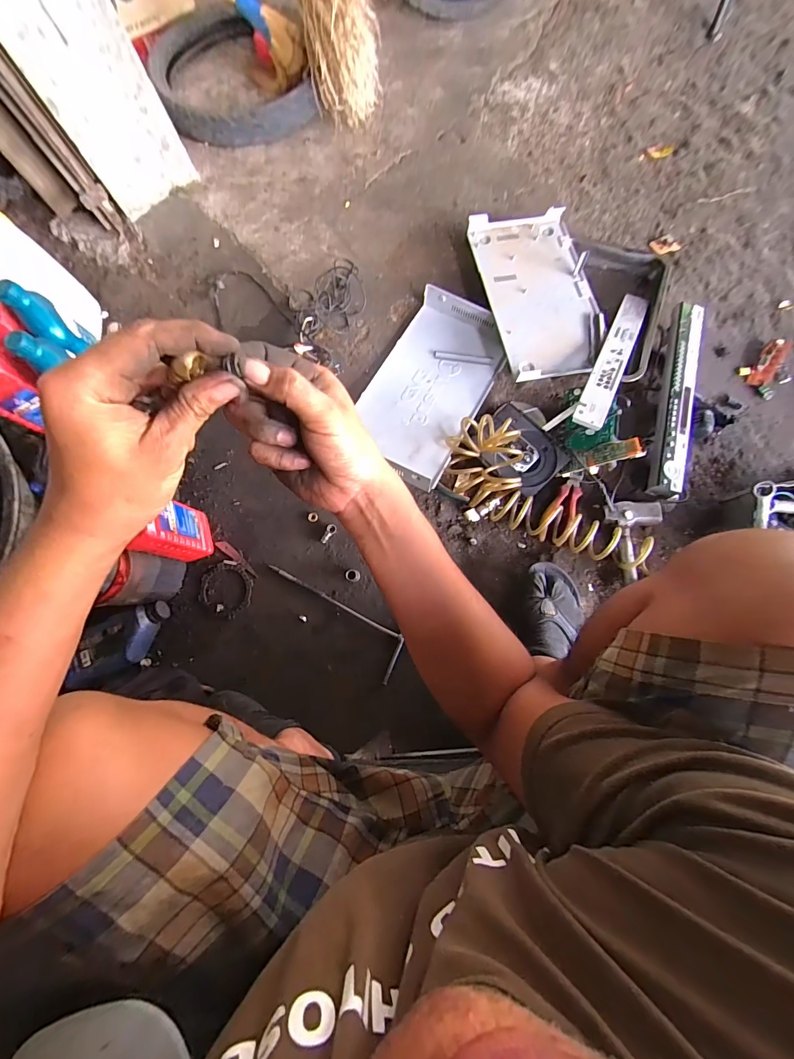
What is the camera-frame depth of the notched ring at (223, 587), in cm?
81.0
